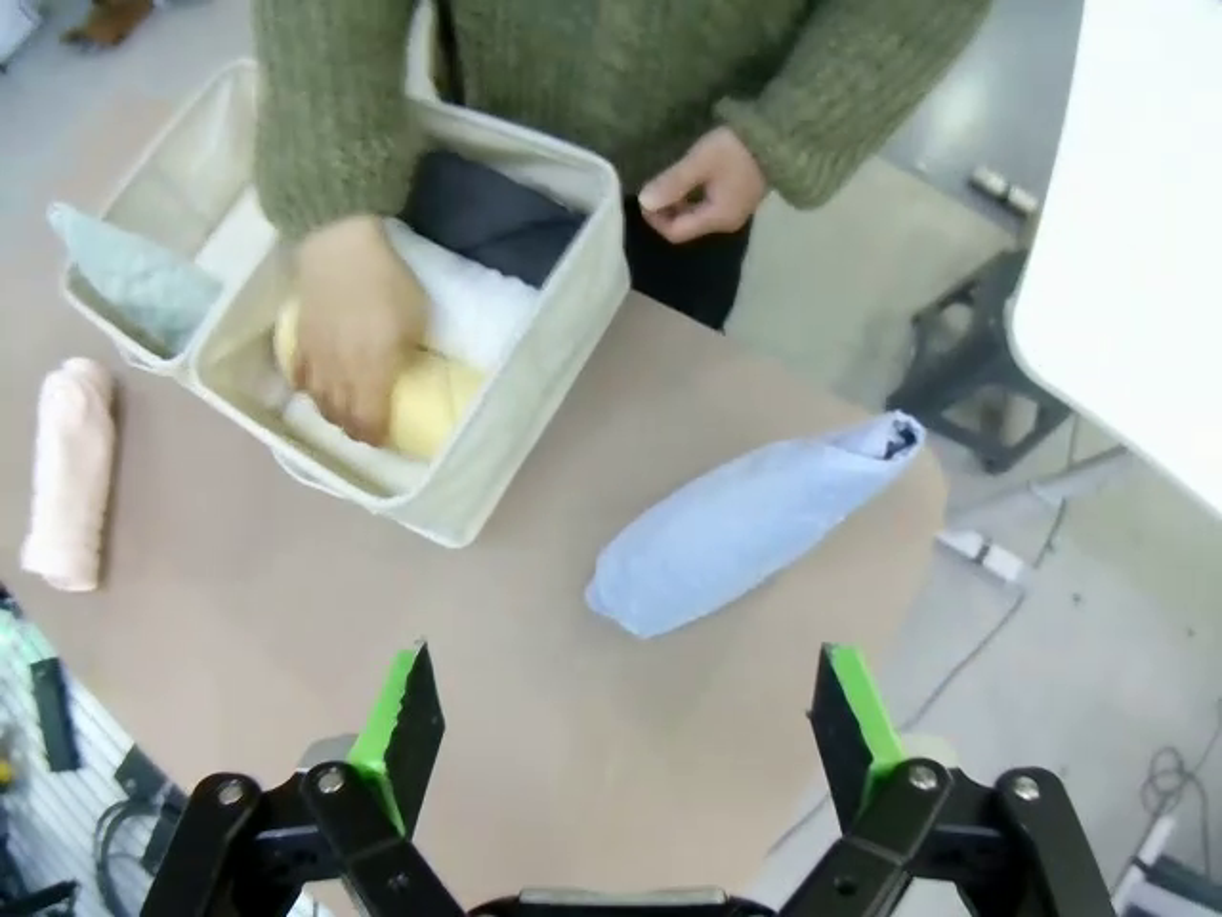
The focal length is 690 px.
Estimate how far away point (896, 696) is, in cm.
136.8
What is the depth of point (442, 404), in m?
0.481
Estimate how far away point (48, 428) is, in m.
0.501
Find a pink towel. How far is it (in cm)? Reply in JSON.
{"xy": [73, 449], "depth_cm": 51.1}
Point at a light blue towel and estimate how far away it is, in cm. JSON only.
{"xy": [745, 520], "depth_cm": 41.0}
